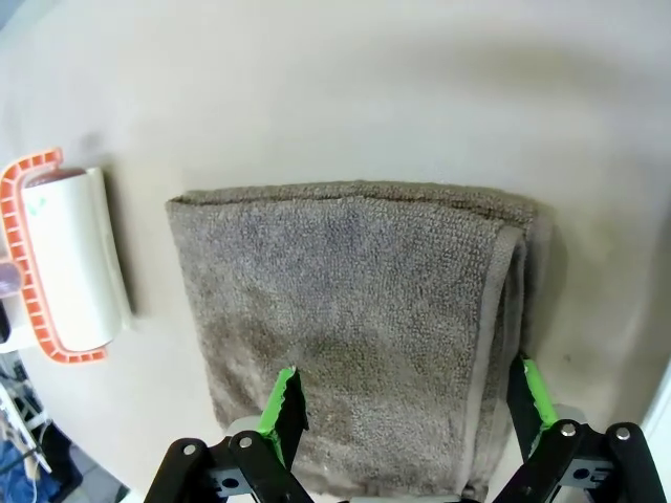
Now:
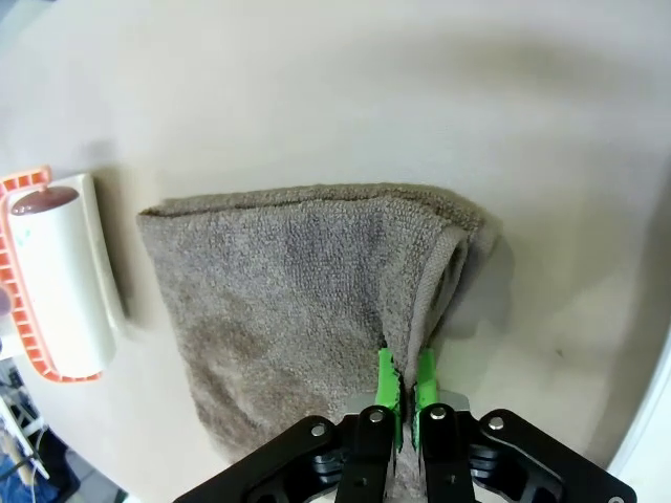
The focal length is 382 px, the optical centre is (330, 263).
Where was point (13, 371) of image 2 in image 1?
[17, 364]
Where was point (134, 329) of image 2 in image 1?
[140, 323]
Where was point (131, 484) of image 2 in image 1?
[132, 479]
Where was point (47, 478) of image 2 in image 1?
[50, 472]
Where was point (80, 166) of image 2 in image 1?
[88, 159]
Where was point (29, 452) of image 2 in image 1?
[32, 445]
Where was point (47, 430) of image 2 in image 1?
[51, 424]
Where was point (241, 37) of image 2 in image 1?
[252, 30]
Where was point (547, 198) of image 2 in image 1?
[561, 199]
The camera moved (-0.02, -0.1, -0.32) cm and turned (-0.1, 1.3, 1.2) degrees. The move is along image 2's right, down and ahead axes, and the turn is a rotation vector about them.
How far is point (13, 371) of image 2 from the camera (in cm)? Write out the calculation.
In image 1: (17, 364)
Lens distortion: too large to triangulate
Depth by eye ≈ 138.0 cm
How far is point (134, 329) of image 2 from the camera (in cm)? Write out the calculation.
In image 1: (140, 323)
Lens distortion: too large to triangulate
Depth by eye ≈ 23.8 cm
